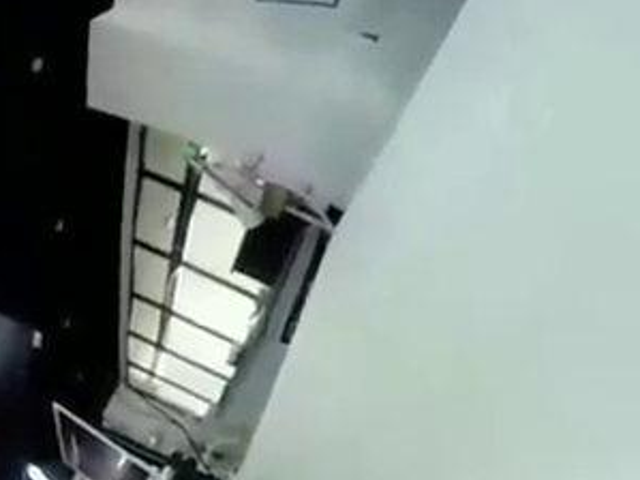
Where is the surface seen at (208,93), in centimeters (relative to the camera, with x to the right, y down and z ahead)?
(-68.6, -100.4, 285.6)

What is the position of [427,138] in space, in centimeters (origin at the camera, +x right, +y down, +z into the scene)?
(16.0, -15.3, 64.6)

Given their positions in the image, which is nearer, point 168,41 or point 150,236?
point 168,41

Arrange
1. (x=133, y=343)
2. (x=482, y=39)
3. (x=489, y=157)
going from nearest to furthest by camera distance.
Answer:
1. (x=489, y=157)
2. (x=482, y=39)
3. (x=133, y=343)

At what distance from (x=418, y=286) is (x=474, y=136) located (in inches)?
6.62

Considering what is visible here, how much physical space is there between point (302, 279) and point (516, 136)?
2.779 m

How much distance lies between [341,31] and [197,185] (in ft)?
6.605

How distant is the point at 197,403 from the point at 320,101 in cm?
448.0

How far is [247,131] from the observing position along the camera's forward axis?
295.4 cm

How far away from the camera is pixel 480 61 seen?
52.5 centimetres

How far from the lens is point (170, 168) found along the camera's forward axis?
12.759 ft

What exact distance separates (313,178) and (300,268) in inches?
24.39

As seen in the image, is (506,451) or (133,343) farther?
(133,343)

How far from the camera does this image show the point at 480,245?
30.8cm

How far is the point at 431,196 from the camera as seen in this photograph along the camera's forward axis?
0.495m

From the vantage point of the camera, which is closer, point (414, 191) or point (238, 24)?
point (414, 191)

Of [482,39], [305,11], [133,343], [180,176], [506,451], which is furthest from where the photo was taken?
[133,343]

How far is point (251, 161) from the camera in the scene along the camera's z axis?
306.0 cm

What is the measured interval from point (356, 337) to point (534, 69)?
0.341 m

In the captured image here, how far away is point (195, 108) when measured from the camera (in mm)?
2923

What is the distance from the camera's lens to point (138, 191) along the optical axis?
409.8cm

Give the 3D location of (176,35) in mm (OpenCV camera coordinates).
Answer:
(-845, -1394, 2670)

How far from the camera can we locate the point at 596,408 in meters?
0.135
